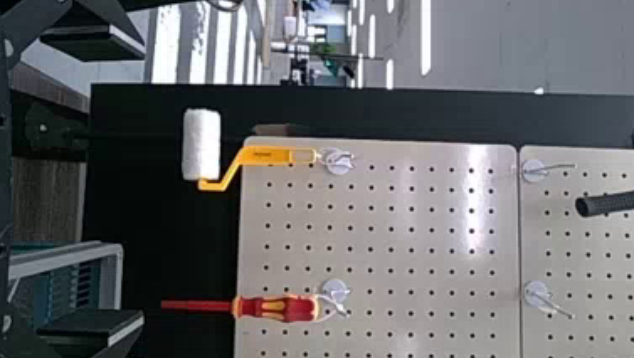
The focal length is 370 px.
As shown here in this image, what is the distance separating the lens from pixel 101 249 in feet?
1.12

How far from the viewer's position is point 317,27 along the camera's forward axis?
5794 mm

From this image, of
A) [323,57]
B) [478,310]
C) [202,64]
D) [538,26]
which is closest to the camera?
[478,310]

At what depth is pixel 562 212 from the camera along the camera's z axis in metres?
0.52

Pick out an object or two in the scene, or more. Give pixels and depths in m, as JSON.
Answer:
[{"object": "roller", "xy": [202, 145], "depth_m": 0.418}]

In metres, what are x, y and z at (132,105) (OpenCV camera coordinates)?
(-0.298, -0.119, 0.585)

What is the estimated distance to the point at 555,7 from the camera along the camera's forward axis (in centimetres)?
267.6

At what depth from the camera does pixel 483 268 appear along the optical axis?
51.0 cm

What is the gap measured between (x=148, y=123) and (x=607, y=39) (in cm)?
319.4

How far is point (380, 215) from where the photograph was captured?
1.689 ft

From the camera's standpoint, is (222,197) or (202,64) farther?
(202,64)

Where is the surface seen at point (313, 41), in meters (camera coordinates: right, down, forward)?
(-0.053, -2.169, 5.750)

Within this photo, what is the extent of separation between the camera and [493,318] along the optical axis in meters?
0.50

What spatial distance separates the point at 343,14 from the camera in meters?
5.82

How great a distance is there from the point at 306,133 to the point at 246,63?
401.9cm

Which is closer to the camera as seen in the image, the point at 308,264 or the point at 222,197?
the point at 308,264

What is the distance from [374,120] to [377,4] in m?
5.04

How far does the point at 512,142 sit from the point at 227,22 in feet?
11.83
